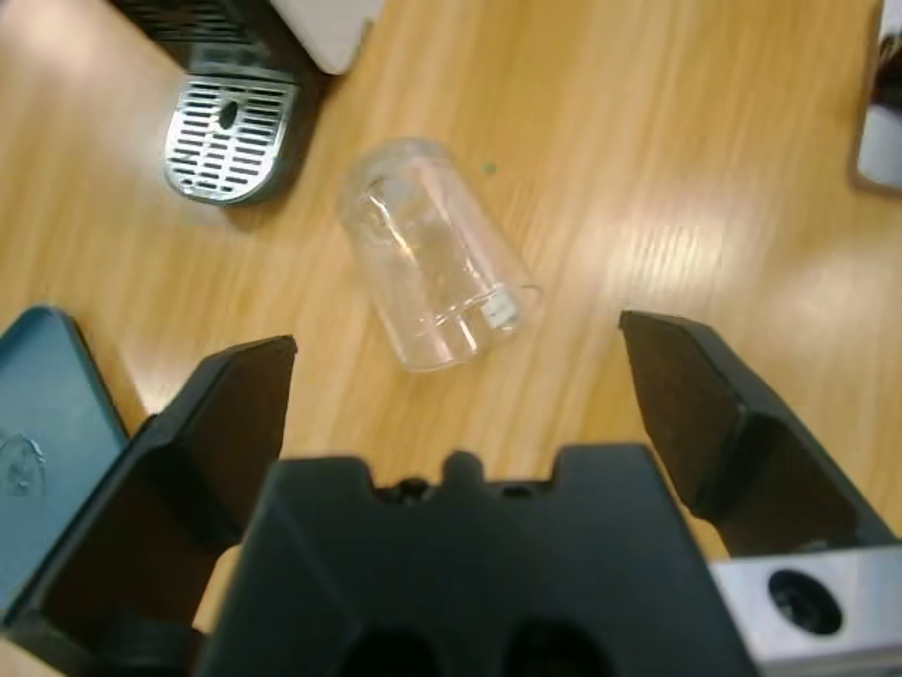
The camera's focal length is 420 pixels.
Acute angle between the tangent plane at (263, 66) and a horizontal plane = 90 deg
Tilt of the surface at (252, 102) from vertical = 88 deg
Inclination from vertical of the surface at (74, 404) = 90 deg
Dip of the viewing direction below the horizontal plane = 72 deg
